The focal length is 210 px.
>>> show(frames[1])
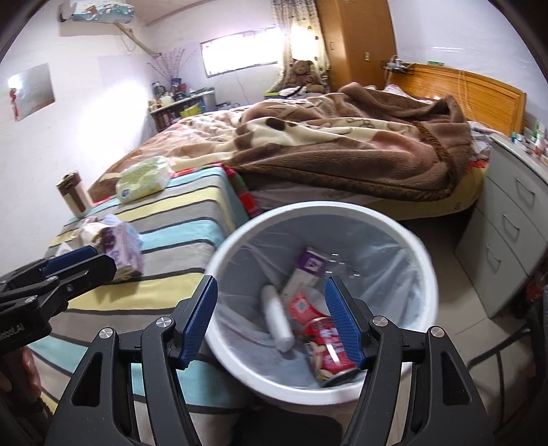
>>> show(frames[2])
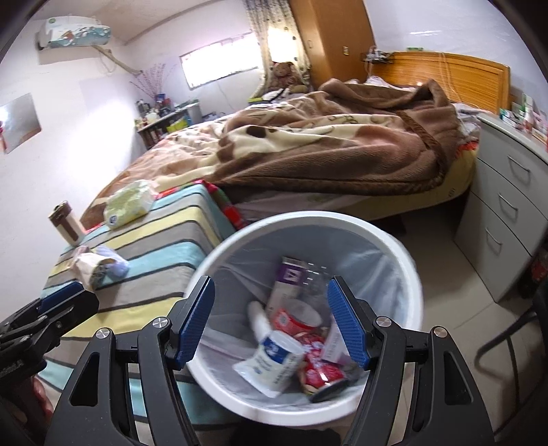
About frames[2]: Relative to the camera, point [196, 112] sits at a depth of 2.138 meters.
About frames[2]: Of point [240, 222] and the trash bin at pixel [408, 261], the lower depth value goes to the trash bin at pixel [408, 261].
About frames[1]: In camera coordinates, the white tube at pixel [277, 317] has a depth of 0.266 meters.
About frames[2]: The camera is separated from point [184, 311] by 0.083 meters.
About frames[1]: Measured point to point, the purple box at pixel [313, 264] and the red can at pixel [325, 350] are 0.121 meters apart.
